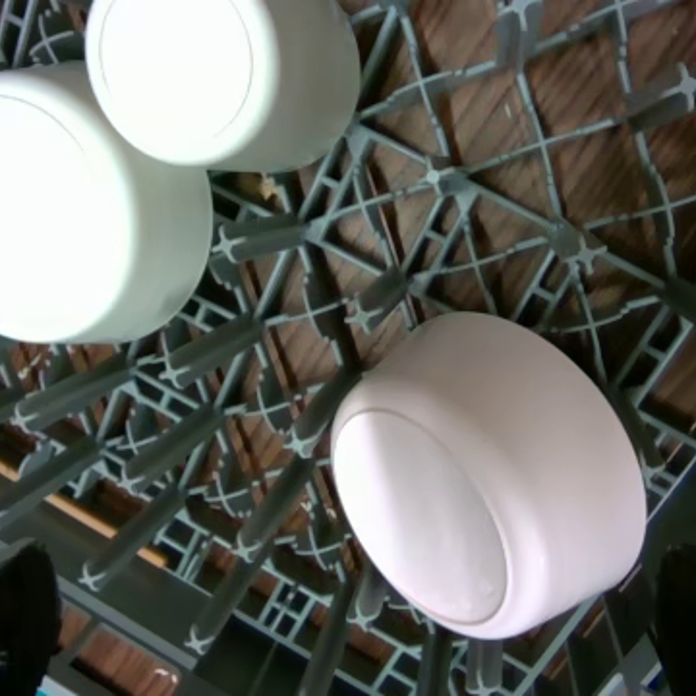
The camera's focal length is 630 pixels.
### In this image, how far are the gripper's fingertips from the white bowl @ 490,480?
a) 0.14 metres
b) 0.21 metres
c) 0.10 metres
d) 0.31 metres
c)

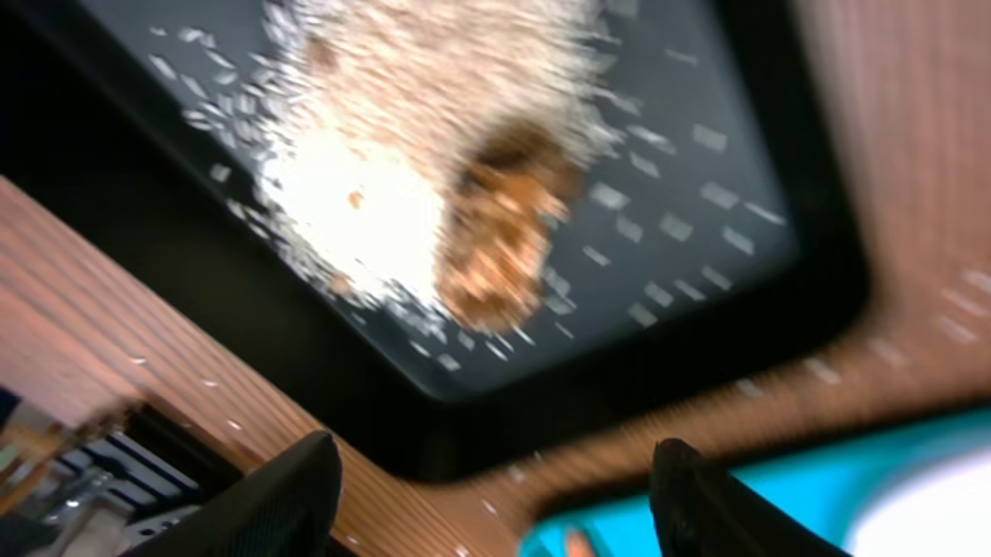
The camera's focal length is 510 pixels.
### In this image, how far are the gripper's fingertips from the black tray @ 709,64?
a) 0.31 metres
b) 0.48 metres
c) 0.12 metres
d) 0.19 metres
c)

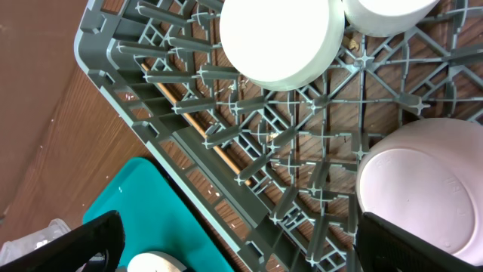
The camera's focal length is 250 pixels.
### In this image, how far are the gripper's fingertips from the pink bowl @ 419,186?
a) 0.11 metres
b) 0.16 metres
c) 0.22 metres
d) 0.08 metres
b)

